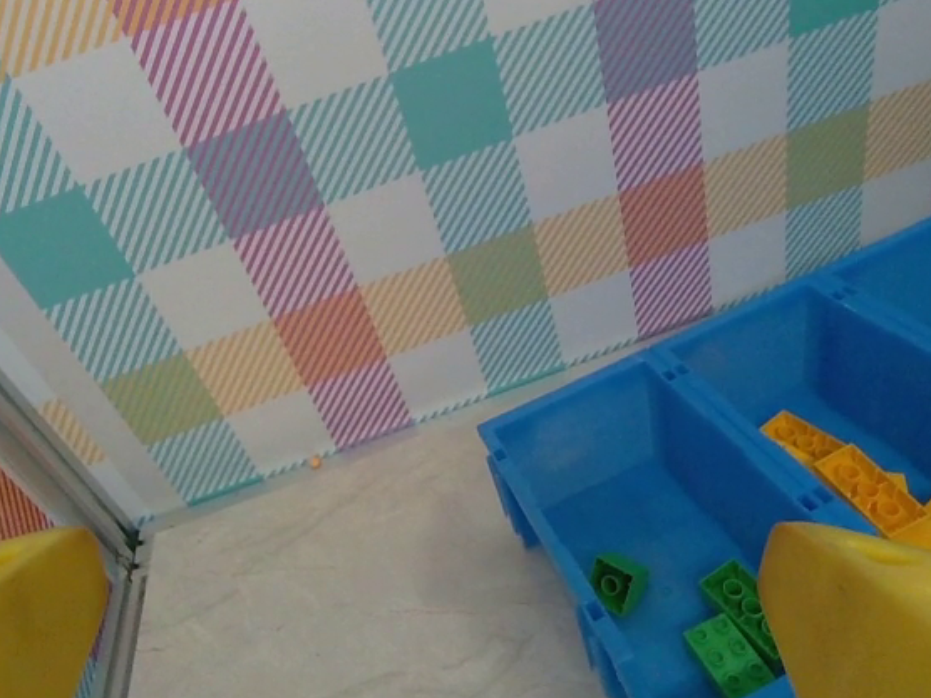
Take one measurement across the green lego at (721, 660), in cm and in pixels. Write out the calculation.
Real size ≈ 3.1 cm
Edges: (707, 670), (747, 643)
Size in pixels = √((747 - 707)² + (670 - 643)²) = 48 px
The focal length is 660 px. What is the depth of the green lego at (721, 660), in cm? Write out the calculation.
Distance = focal length · real size / size in pixels = 660 · 3.1 / 48 = 42.6 cm
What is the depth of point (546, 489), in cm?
55.1
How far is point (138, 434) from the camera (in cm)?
64.5
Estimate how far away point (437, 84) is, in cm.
53.4
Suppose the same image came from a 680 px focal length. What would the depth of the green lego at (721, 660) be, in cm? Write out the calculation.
Distance = focal length · real size / size in pixels = 680 · 3.1 / 48 = 43.9 cm
